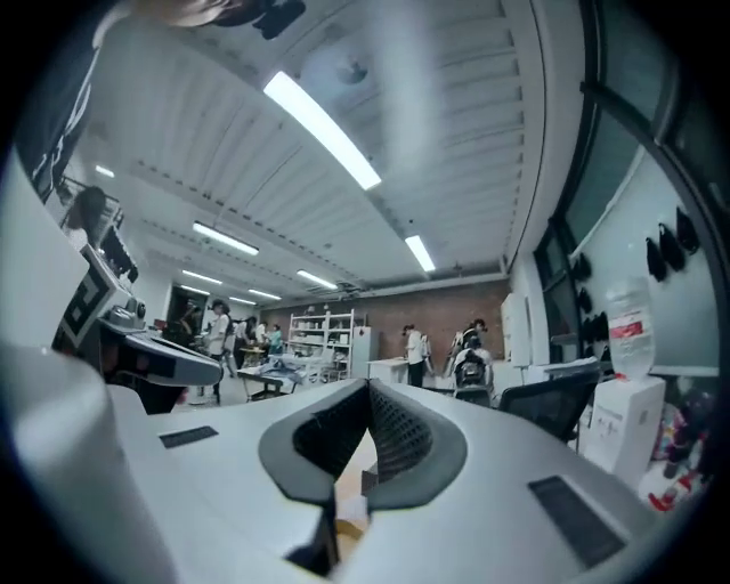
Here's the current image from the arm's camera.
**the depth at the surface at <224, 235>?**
8.4 feet, roughly.

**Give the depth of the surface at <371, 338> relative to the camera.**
The depth is 16.6 feet.

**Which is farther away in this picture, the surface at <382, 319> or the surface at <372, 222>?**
Farther: the surface at <382, 319>

